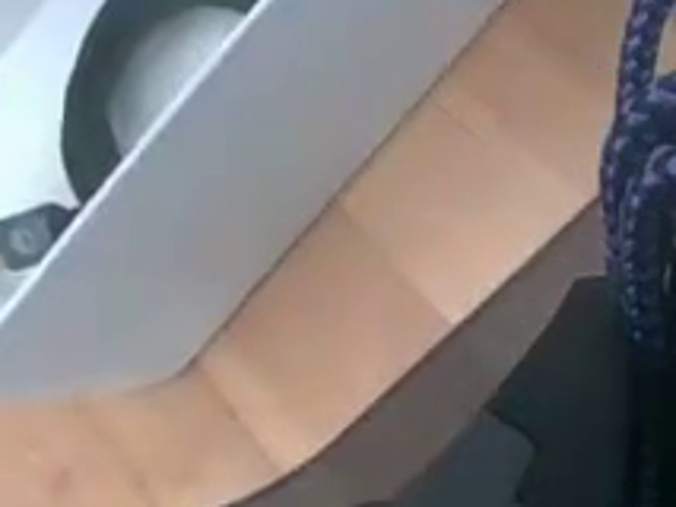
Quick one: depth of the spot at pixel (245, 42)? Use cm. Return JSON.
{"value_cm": 21.8}

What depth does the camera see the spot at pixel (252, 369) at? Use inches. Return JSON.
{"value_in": 11.4}

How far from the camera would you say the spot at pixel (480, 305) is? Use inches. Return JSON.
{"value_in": 10.2}

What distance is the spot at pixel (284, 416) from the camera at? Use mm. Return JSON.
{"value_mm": 284}

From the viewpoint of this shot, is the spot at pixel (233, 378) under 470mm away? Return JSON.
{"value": true}

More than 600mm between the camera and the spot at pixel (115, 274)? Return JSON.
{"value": false}

